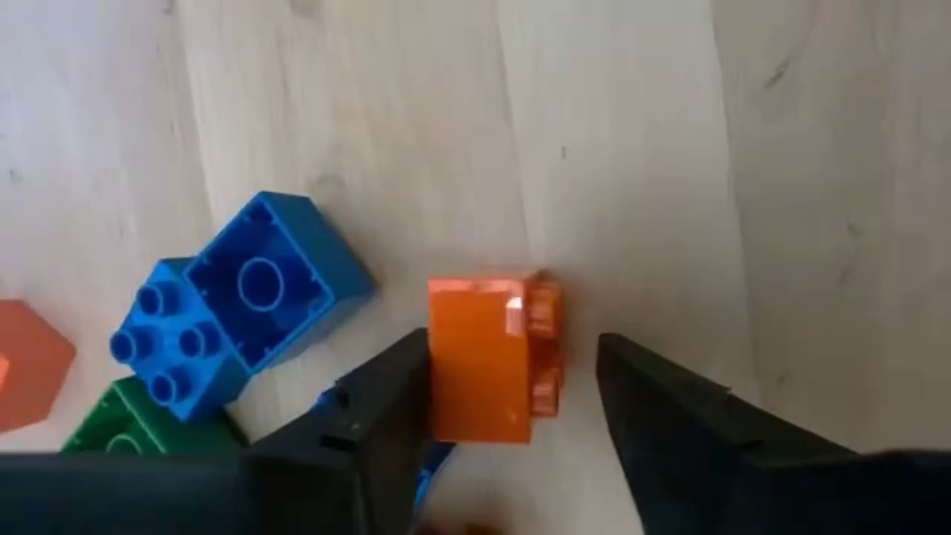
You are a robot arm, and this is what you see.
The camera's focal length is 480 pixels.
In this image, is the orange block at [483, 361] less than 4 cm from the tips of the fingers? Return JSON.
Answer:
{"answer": true}
